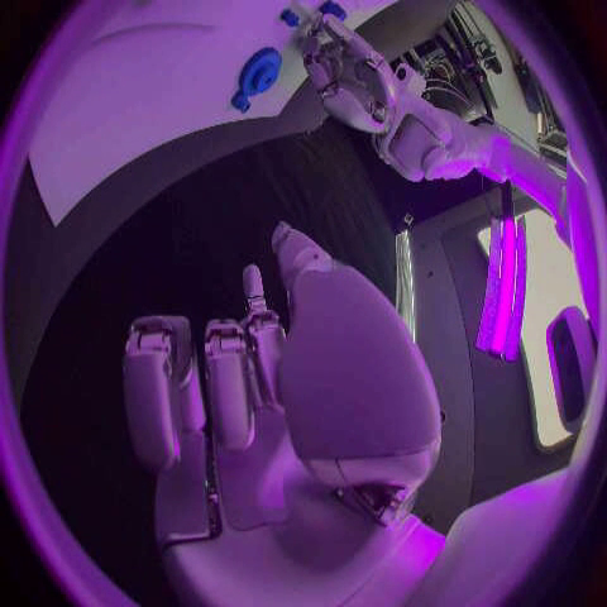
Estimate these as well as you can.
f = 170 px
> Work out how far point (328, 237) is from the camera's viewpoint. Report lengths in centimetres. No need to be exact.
about 114 centimetres
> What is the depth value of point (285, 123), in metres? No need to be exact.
about 0.36 metres
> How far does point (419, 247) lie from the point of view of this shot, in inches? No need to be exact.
about 76 inches
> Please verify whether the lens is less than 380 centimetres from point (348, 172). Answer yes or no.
yes
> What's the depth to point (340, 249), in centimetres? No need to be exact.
about 122 centimetres
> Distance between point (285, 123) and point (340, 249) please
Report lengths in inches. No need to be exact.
about 37 inches
